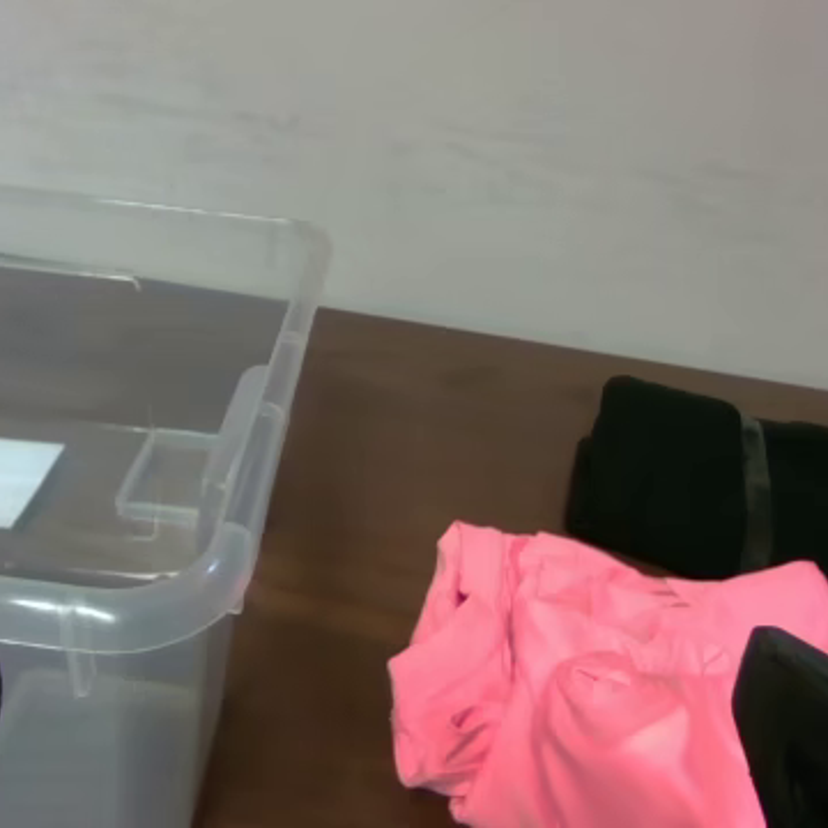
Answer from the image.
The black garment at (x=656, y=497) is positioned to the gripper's right.
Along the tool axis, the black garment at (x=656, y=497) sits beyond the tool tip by 25.9 centimetres.
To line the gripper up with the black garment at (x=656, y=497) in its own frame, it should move 14.7 centimetres right and 12.8 centimetres down.
